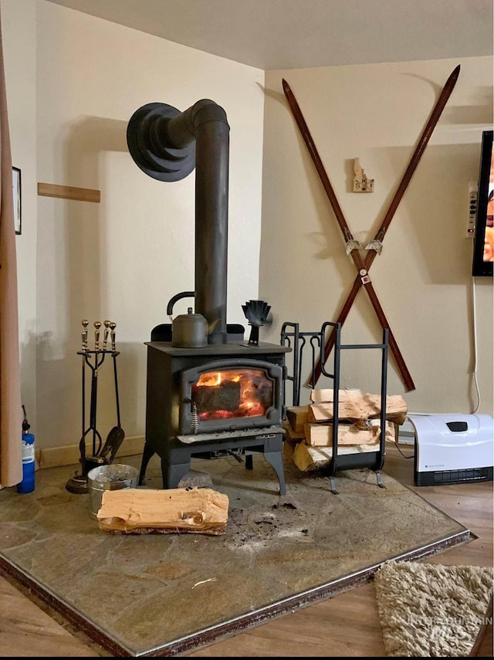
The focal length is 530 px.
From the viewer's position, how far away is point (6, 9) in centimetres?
252

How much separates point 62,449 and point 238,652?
67.8 inches

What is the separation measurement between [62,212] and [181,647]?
2.17m

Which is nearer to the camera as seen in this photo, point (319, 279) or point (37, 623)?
point (37, 623)

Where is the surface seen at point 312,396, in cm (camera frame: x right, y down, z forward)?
(33, 34, 271)

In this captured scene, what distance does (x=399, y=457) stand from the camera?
10.3ft

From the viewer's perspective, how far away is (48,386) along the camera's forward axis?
2.82 meters

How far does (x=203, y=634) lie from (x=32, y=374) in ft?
5.57

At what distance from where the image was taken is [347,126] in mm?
3357

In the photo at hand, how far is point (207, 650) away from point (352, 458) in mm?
1324

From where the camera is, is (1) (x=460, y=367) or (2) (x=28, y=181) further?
(1) (x=460, y=367)

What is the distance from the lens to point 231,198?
3.38m

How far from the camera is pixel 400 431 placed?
3.36 metres

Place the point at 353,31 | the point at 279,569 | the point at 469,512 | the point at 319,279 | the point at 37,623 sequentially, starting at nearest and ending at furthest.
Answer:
the point at 37,623 < the point at 279,569 < the point at 469,512 < the point at 353,31 < the point at 319,279

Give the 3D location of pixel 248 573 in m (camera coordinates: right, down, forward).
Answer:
(0.00, 0.83, 1.82)

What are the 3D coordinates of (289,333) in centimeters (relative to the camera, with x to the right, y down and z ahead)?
(22, 2, 275)

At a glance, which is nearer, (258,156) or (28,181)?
(28,181)

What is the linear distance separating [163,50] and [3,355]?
200 cm

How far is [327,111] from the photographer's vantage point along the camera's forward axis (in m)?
3.38

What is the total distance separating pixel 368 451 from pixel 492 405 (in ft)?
3.57

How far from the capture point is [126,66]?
296 centimetres

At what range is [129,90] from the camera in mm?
2973

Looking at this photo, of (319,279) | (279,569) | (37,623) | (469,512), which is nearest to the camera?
(37,623)
